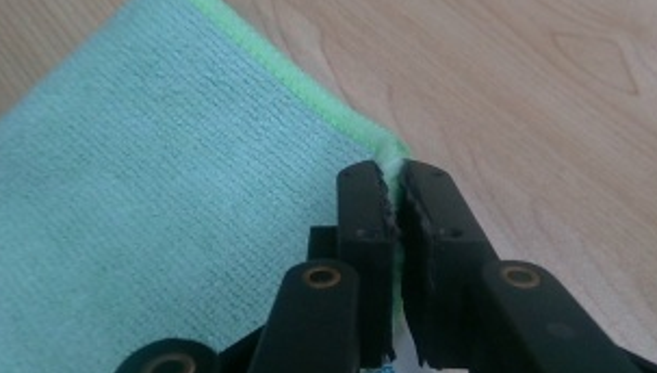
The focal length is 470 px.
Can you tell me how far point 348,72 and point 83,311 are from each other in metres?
0.095

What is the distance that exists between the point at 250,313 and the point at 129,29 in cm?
9.8

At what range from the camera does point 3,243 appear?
0.355ft

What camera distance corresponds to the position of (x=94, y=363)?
0.098m

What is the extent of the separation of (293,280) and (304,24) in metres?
0.106

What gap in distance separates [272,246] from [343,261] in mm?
33

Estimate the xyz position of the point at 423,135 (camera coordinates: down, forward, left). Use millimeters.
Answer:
(-15, 137, -28)

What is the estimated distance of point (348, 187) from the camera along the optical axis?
90 mm

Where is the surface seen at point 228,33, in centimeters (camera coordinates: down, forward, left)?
(-4.4, 13.6, 2.9)

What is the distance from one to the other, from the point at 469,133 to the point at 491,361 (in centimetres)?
8.2

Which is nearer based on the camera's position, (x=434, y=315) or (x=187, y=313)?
(x=434, y=315)

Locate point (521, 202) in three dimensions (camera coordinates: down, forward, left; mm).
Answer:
(4, 128, -53)

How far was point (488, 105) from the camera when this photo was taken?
13.9 cm

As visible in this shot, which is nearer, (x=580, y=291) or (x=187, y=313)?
(x=187, y=313)

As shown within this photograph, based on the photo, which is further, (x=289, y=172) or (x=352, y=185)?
(x=289, y=172)

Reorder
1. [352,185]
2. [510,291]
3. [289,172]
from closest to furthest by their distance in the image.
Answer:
[510,291]
[352,185]
[289,172]

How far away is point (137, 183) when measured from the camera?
11.2 centimetres

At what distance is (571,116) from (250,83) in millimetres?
93

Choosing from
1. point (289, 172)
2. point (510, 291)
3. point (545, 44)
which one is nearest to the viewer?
point (510, 291)

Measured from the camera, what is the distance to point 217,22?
139 millimetres

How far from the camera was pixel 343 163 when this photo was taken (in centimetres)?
11.1

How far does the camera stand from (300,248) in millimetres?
102

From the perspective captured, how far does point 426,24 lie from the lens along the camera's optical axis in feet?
0.490
